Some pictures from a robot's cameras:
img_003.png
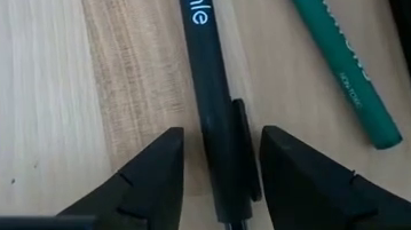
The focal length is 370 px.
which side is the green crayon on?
Right.
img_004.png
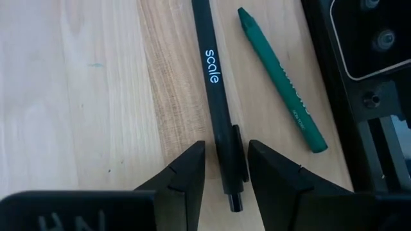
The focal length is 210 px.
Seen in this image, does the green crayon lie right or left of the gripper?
Right.
